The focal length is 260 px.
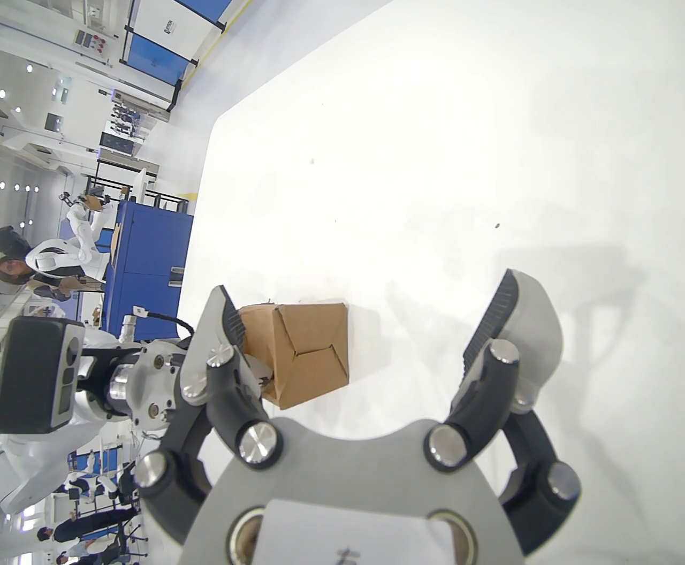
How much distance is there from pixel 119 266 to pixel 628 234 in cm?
153.8

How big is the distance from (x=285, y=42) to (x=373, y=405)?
9.468 feet

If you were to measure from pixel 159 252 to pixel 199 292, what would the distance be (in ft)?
2.757

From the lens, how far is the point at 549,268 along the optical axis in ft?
0.519

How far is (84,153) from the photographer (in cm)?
448.9

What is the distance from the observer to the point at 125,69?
4.109 metres

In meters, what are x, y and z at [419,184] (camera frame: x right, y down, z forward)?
(0.060, -0.077, 0.228)

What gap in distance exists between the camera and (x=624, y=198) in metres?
0.138

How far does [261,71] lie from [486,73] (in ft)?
9.591

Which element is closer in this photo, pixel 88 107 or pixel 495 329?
pixel 495 329

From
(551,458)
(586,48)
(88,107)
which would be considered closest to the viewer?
(551,458)

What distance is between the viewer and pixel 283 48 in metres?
2.101

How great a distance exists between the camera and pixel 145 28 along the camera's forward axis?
3.541m

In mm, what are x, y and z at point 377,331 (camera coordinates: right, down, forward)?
(23, 55, 238)

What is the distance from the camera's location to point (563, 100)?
0.161 m

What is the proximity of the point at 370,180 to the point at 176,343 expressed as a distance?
0.791 ft

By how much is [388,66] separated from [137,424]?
41.4 cm

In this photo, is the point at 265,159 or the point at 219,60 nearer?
the point at 265,159

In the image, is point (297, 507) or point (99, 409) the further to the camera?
point (99, 409)

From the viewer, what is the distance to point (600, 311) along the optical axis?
0.458ft

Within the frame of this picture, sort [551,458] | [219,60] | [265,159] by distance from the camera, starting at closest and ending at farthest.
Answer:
[551,458] → [265,159] → [219,60]

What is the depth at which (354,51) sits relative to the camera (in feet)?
1.018

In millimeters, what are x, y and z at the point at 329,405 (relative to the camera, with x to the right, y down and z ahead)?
(-24, 141, 268)
